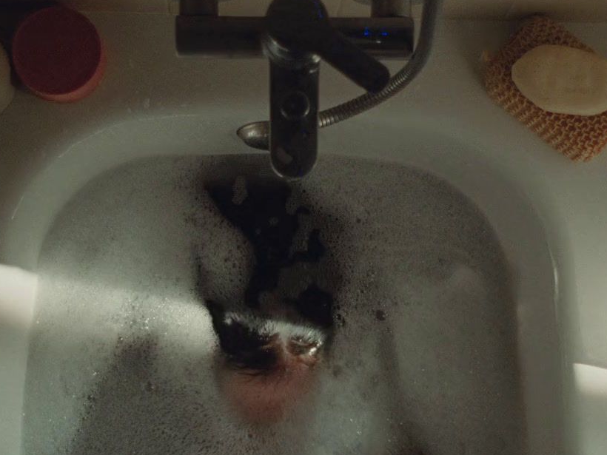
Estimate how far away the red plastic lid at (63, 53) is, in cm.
91.9
